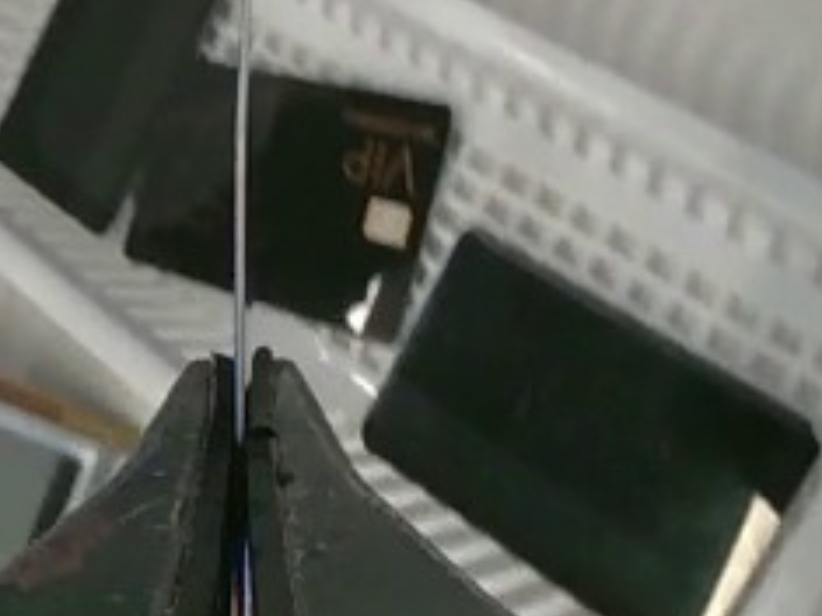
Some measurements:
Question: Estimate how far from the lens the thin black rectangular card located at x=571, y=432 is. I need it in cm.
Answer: 28.2 centimeters.

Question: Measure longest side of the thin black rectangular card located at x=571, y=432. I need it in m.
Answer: 0.081 meters.

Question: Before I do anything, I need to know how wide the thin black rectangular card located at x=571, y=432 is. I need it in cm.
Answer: 5.4 centimeters.

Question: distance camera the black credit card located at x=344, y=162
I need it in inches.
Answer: 12.8 inches.

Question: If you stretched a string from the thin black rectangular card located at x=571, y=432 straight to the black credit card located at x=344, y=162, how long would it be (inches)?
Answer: 3.3 inches.

